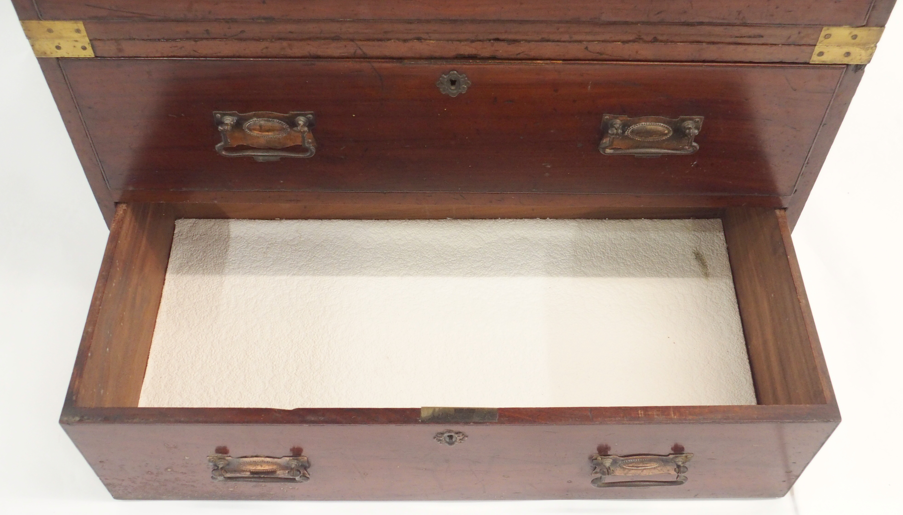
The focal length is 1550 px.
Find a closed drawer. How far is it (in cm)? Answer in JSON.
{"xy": [451, 129], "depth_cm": 170.0}
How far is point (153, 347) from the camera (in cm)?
187.0
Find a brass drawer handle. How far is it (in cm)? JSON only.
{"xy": [638, 469], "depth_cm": 167.8}
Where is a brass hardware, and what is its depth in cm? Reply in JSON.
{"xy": [649, 135], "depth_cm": 169.5}
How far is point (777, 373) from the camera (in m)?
1.775
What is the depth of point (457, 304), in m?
1.911
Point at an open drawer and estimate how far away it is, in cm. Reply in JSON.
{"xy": [478, 371], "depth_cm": 184.1}
